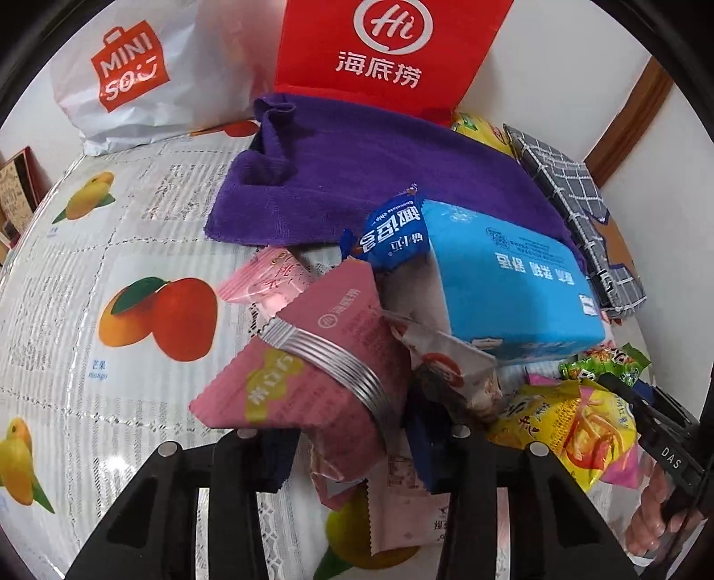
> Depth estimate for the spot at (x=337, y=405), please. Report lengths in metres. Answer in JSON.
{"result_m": 0.072}
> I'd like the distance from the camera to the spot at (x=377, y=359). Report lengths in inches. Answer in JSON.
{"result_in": 3.3}
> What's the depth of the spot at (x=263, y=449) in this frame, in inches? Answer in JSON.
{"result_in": 2.8}
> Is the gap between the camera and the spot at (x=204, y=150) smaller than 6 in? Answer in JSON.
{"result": false}
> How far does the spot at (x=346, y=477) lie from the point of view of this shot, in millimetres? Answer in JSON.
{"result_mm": 80}
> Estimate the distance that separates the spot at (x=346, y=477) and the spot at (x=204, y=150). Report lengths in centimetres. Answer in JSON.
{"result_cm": 28.9}
